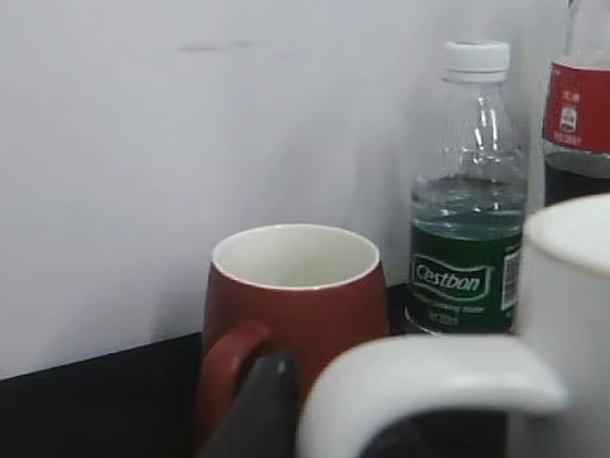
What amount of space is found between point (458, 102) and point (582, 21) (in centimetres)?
5.2

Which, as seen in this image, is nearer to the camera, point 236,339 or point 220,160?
point 236,339

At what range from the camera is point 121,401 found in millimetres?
208

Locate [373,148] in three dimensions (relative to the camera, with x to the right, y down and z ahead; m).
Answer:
(0.024, -0.028, 0.257)

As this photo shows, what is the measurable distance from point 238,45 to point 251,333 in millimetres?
99

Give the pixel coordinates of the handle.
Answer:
(416, 380)

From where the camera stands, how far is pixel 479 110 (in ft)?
0.670

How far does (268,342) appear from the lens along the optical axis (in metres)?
0.168

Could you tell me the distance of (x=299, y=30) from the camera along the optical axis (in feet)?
0.761

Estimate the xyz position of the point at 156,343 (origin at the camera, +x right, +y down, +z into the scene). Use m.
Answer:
(-0.048, 0.037, 0.240)

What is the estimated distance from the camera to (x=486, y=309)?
20.5cm

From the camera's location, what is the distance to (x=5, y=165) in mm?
206

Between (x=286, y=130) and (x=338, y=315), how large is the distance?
0.088m

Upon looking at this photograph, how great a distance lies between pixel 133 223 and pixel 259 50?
67 mm

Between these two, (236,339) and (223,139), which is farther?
(223,139)

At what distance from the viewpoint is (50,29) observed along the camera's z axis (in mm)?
201

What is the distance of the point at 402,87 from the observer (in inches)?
10.02
